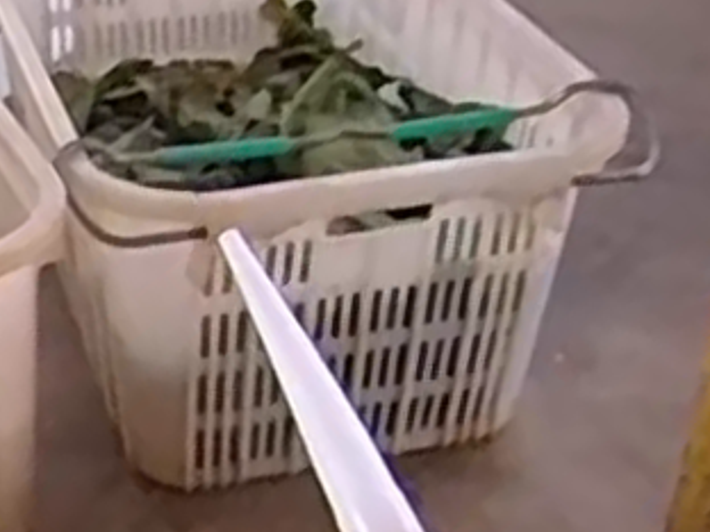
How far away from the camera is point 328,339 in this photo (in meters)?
1.066

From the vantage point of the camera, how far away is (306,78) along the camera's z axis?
1218 millimetres

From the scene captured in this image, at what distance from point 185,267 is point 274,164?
0.614 feet

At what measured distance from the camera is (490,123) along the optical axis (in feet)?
3.788

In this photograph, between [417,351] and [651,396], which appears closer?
[417,351]

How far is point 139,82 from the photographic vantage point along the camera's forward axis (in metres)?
1.293

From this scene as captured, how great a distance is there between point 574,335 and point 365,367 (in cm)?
28.2

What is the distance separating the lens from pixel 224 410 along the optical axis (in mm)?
1069

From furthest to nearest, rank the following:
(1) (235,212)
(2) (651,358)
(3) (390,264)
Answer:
(2) (651,358)
(3) (390,264)
(1) (235,212)

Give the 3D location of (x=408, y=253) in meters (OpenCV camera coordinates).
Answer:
(0.037, -0.009, 1.041)

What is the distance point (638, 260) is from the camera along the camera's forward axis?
1.494 m

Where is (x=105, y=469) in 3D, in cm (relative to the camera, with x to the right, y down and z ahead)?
(-19.1, 15.6, 110.2)

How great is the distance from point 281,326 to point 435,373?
31.00 inches

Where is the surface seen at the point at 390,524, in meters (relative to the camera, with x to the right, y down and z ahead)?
(0.008, 0.057, 0.324)

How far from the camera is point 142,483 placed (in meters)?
1.103

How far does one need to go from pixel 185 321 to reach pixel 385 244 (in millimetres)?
150

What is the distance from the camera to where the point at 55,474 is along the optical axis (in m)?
1.078

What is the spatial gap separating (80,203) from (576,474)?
1.575 ft

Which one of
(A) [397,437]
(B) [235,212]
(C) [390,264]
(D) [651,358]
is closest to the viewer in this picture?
(B) [235,212]

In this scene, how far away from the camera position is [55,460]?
1.084 metres

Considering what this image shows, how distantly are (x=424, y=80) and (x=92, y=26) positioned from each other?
32.6 cm

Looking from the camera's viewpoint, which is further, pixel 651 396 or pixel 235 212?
pixel 651 396

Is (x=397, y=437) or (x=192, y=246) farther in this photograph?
(x=397, y=437)
